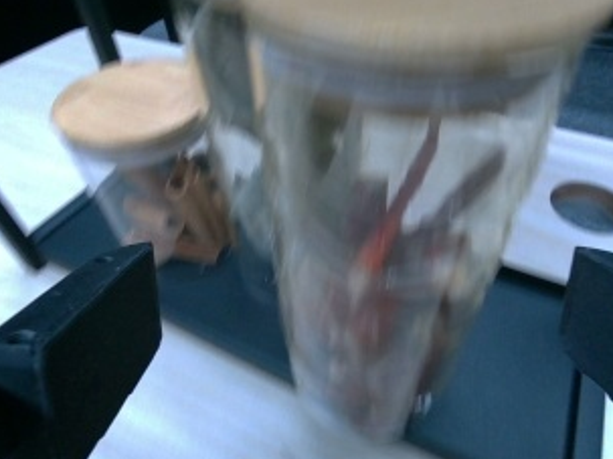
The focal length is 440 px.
Input: Looking at this photo, is the spot at pixel (213, 298) or the spot at pixel (15, 134) farther from where the picture was taken?
Output: The spot at pixel (15, 134).
Input: How far away does the spot at pixel (199, 257) sit from the point where this was shot? A rough figure will do.
Output: 23 cm or so.
Input: From where this photo was taken, how far away is the spot at pixel (514, 393)? A rough figure will do.
Output: Approximately 18 cm.
Input: Work out whether the spot at pixel (607, 102) or the spot at pixel (7, 239) is the more distant one.
Output: The spot at pixel (607, 102) lies farther out.
Input: Roughly how far is the spot at pixel (213, 298) from the spot at pixel (607, 102) in the actual scene? A rough figure will do.
Output: It comes to 172 cm.
Input: please estimate depth for the spot at pixel (21, 290)
A rough figure will do.
Output: Maybe 25 cm.
Input: Now find how far the spot at pixel (21, 290) is from the spot at pixel (7, 239). A rough figure will do.
Output: 3 cm or so.
